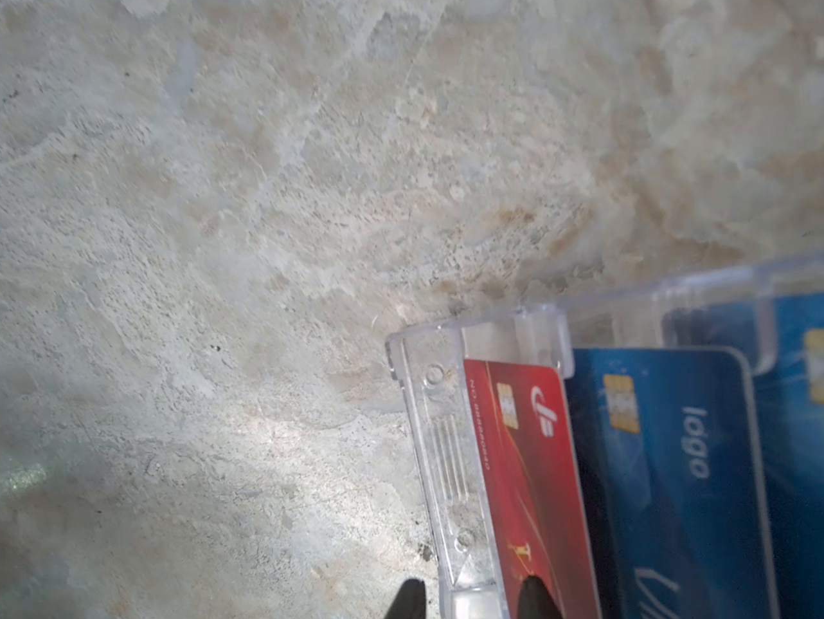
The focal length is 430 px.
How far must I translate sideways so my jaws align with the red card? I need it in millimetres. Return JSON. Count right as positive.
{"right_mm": 14}

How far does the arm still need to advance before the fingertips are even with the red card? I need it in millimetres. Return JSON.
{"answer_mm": 30}

